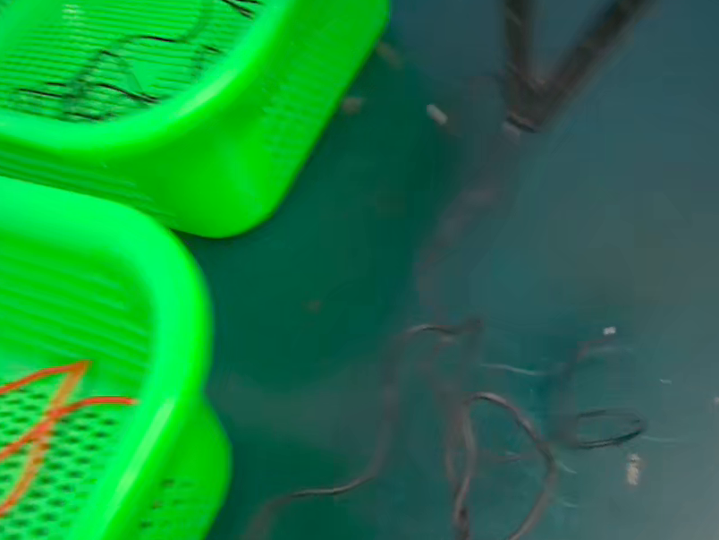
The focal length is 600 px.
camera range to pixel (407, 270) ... 288 mm.
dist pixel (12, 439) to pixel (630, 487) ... 275 mm.
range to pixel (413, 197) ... 313 mm.
